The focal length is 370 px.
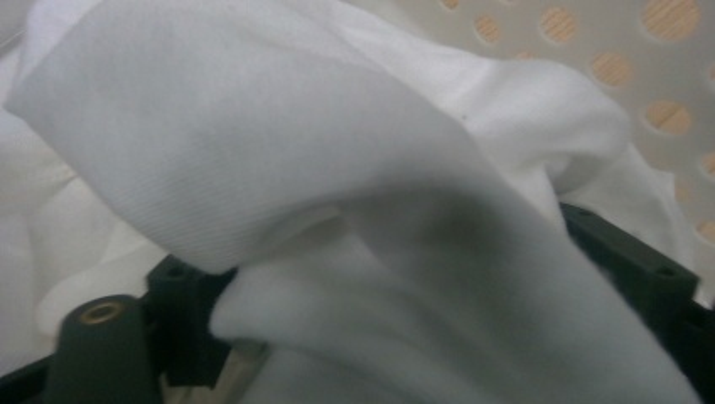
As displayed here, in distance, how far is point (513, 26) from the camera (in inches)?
3.30

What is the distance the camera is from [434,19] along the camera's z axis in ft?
0.361

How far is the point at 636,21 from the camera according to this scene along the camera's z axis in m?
0.068

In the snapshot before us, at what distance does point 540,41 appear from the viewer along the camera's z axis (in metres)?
0.083

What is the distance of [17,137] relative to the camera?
100mm

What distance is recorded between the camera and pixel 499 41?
0.095 m
